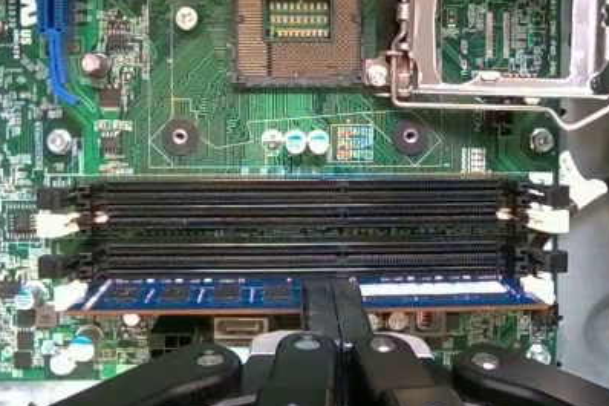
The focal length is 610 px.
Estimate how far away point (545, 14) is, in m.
0.20
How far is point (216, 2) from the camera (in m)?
0.20
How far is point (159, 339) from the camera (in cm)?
19.0
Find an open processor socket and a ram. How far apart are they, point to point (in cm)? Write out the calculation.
Open processor socket: pixel (296, 22), depth ≈ 19.6 cm
Ram: pixel (198, 293), depth ≈ 18.4 cm
Gap across the image ≈ 8.9 cm
Depth gap = 19.6 - 18.4 = 1.2 cm
Distance = sqrt(gap across the image^2 + depth gap^2) = sqrt(8.9^2 + 1.2^2) = 9.0 cm
